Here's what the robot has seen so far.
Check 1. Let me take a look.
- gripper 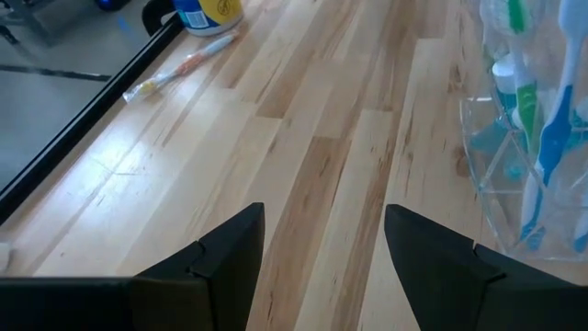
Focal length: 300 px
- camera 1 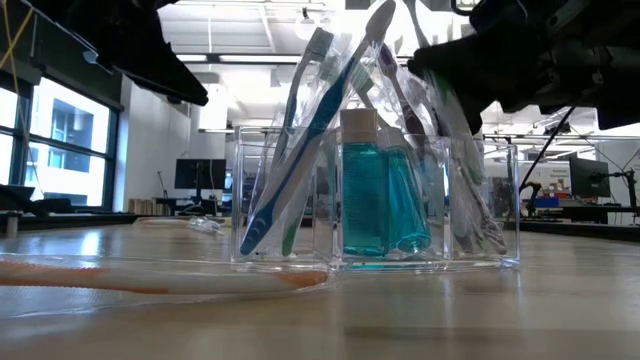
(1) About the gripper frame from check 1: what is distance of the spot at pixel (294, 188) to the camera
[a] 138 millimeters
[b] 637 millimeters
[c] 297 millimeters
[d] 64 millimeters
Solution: c
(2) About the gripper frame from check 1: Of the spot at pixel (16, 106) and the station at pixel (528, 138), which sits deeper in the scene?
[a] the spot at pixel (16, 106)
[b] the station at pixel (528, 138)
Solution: a
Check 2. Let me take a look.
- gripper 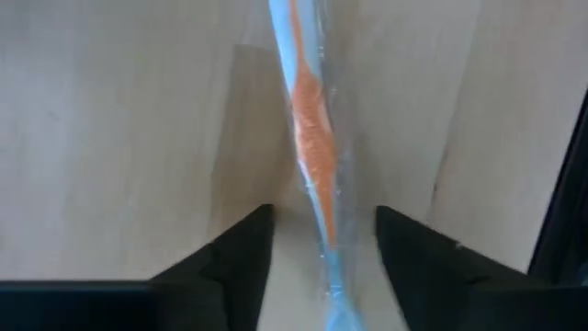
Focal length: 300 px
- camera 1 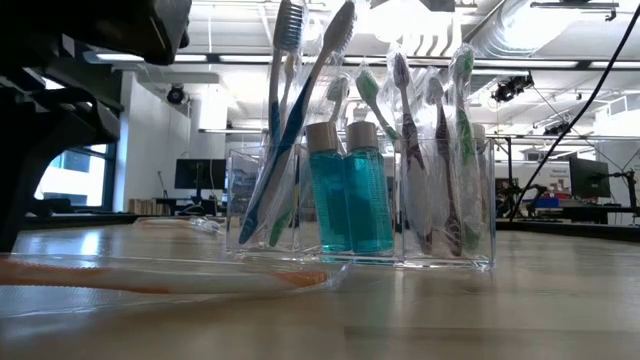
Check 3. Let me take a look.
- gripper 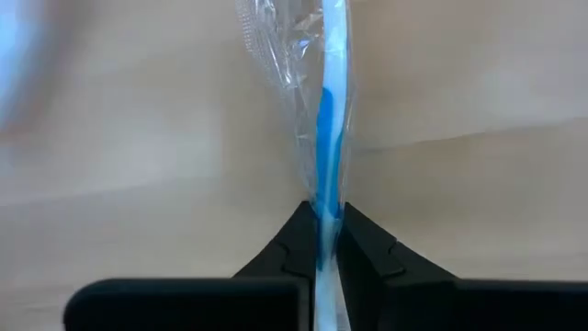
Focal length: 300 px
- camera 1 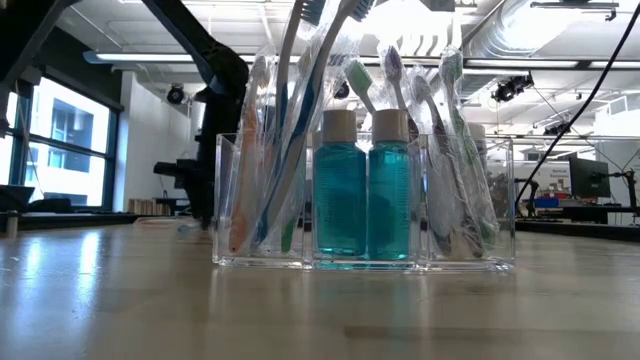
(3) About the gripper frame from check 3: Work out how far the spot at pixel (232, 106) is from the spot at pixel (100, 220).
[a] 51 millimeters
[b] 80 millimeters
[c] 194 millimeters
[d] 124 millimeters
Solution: b
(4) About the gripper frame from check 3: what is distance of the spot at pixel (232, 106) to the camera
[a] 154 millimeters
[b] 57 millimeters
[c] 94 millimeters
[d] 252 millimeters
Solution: c
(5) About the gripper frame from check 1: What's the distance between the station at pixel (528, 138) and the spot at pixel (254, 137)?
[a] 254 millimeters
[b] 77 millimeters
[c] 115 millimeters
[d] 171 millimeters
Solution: a
